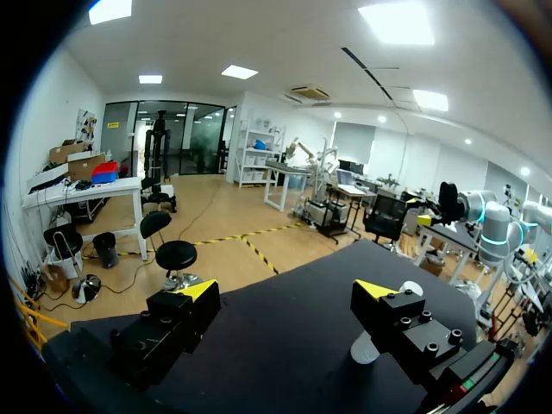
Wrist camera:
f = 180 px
Q1. How far does pixel (x=273, y=87) lie from the point of view of this shot?
A1. Estimated at 3.21 m.

Q2. How far does pixel (x=277, y=143) lie from the point of view of this shot?
A2. Estimated at 4.54 m.

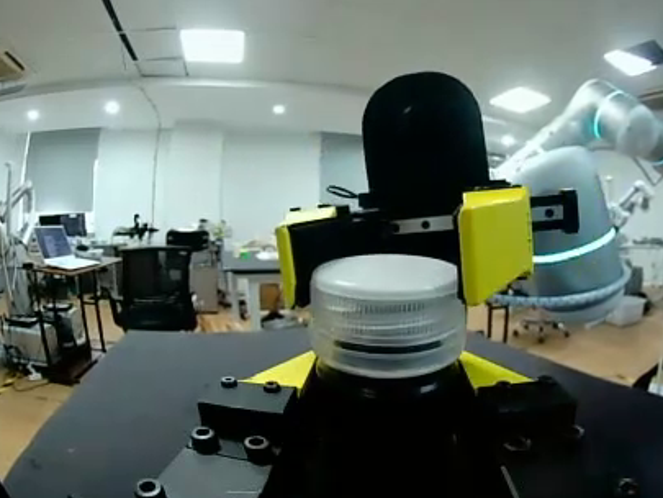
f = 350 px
Q3. How far does pixel (x=171, y=5) lie from the point of view of this shot?
A3. Estimated at 1.69 m.

Q4. How far does the pale ribbed cap at (x=388, y=313) lie from the point of view of this shot?
A4. Estimated at 0.08 m.

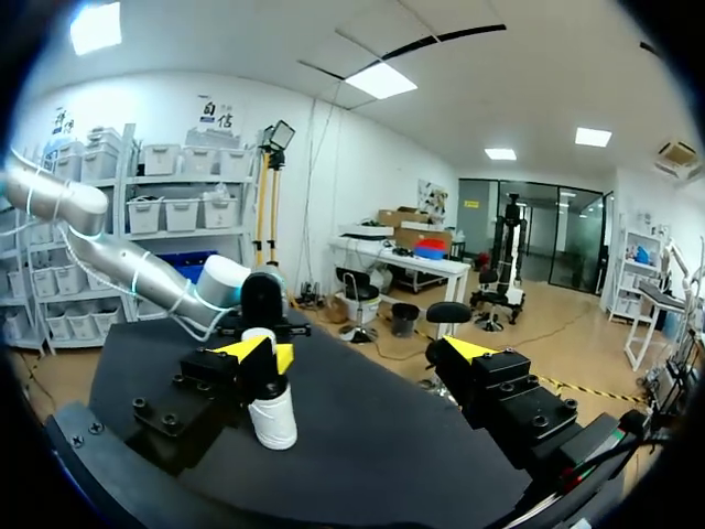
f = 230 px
Q5. How far does the bottle at (x=273, y=417) lie from the point of view of this shot?
A5. Estimated at 0.23 m.

Q6. How far does pixel (x=514, y=126) lie from the point of view of this shot?
A6. Estimated at 2.22 m.

